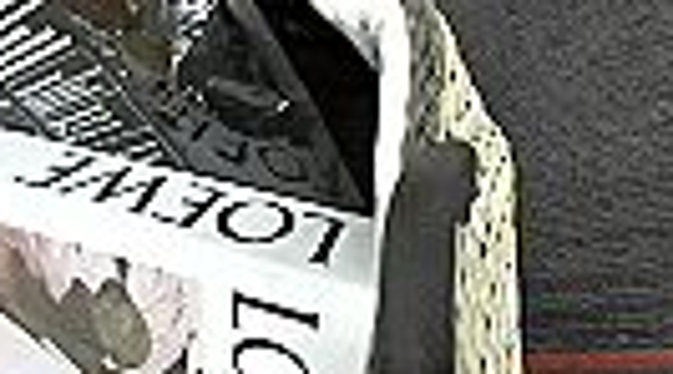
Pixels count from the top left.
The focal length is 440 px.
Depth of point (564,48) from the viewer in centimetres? 29.1 centimeters
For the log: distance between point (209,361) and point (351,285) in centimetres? 7.4 centimeters
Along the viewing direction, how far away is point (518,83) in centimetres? 29.9 centimeters
